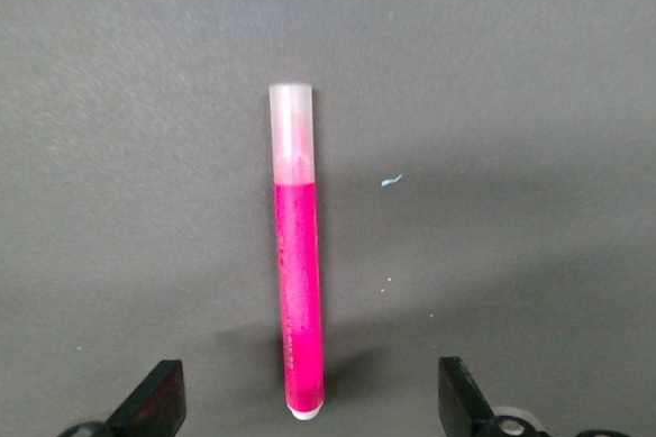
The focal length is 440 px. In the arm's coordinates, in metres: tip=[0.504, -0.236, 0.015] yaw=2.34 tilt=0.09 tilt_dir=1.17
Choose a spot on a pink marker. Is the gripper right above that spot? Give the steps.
Pink marker: pixel (290, 99)
Going straight down, the gripper lands at: (314, 369)
Offset right in the picture: about -0.007 m
Offset up in the picture: about 0.107 m
Picture right, in the arm's axes = (cos(yaw), sin(yaw)) = (cos(2.34), sin(2.34)) = (-0.696, 0.718)
Picture up, in the arm's axes = (-sin(yaw), cos(yaw)) = (-0.718, -0.696)
Move = offset right * picture right + offset up * picture up = -0.007 * (-0.696, 0.718) + 0.107 * (-0.718, -0.696) = (-0.072, -0.079) m
New position = tip + move = (0.504, -0.236) + (-0.072, -0.079) = (0.432, -0.315) m
Distance to move = sqrt((-0.072)^2 + (-0.079)^2) = 0.107 m
Lined up (within 0.02 m)? 0.107 >= 0.02, so no
